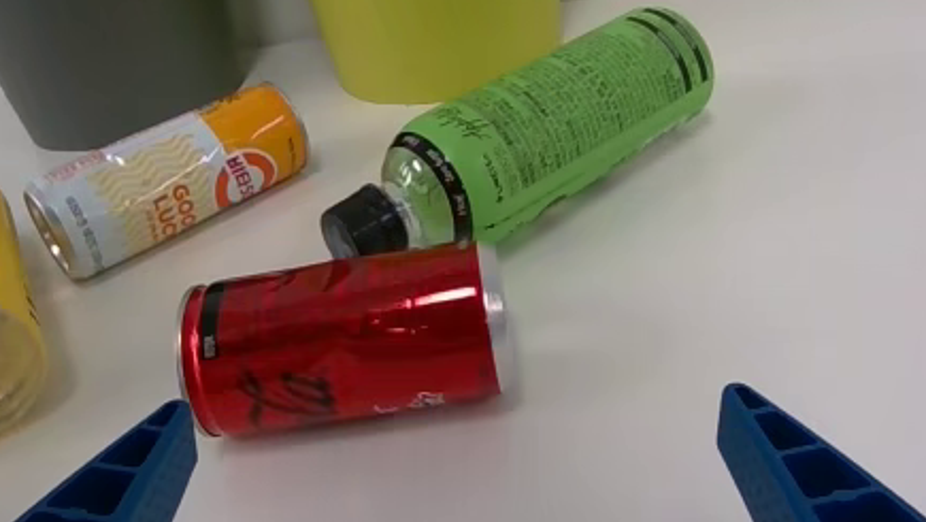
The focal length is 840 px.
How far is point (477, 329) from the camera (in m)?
0.26
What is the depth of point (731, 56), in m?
0.51
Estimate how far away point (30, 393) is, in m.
0.31
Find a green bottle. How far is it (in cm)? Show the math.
Location: (494, 160)
Edges: (486, 85), (546, 205)
Span in pixels = sqrt((546 - 486)**2 + (205 - 85)**2) = 134 px
Actual span ~ 5.7 cm
Distance from the camera = focal length * actual span / span in pixels = 840 * 5.7 / 134 = 35.7 cm
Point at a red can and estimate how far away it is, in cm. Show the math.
Location: (339, 339)
Edges: (179, 365), (505, 315)
Span in pixels = sqrt((505 - 179)**2 + (365 - 315)**2) = 330 px
Actual span ~ 10.3 cm
Distance from the camera = focal length * actual span / span in pixels = 840 * 10.3 / 330 = 26.2 cm
